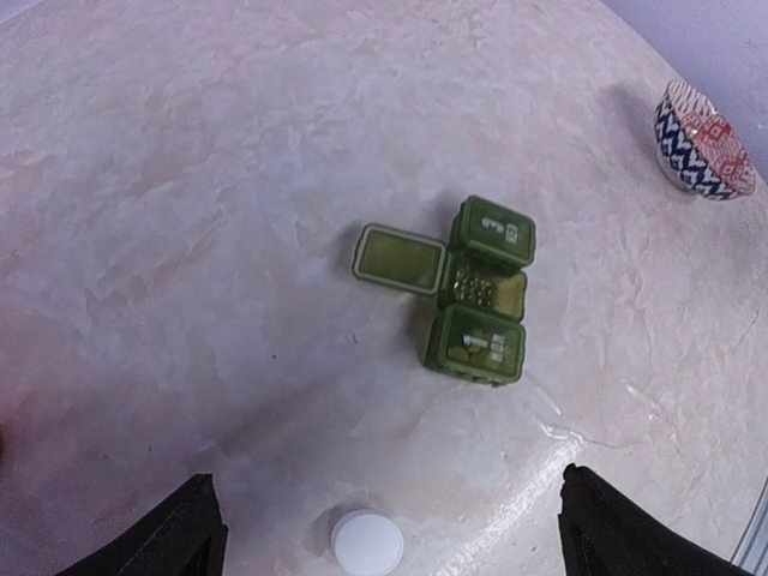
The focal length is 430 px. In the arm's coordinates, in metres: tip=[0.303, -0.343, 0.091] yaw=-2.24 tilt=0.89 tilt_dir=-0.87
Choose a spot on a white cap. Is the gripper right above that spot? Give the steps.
White cap: at (366, 540)
Spot straight below the gripper: (344, 483)
Offset right in the image ≈ 0.006 m
Offset up in the image ≈ -0.024 m
Image right, in the arm's axes = (cos(yaw), sin(yaw)) = (cos(-2.24), sin(-2.24)) = (-0.620, -0.784)
Image up, in the arm's axes = (-sin(yaw), cos(yaw)) = (0.784, -0.620)
Move = offset right × image right + offset up × image up = 0.006 × (-0.620, -0.784) + (-0.024) × (0.784, -0.620) = (-0.023, 0.010) m
New position = tip + move = (0.303, -0.343) + (-0.023, 0.010) = (0.280, -0.333) m
Length of the move = √((-0.023)² + 0.010²) = 0.025 m
Lined up (within 0.02 m)? 0.025 ≥ 0.02, so no
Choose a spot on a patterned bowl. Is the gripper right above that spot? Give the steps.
Patterned bowl: at (702, 156)
Spot straight below the gripper: (344, 483)
Offset right in the image ≈ 0.246 m
Offset up in the image ≈ 0.191 m
Image right, in the arm's axes = (cos(yaw), sin(yaw)) = (cos(-2.24), sin(-2.24)) = (-0.620, -0.784)
Image up, in the arm's axes = (-sin(yaw), cos(yaw)) = (0.784, -0.620)
Move = offset right × image right + offset up × image up = 0.246 × (-0.620, -0.784) + 0.191 × (0.784, -0.620) = (-0.003, -0.311) m
New position = tip + move = (0.303, -0.343) + (-0.003, -0.311) = (0.300, -0.654) m
Length of the move = √((-0.003)² + (-0.311)²) = 0.311 m
Lined up (within 0.02 m)? 0.311 ≥ 0.02, so no
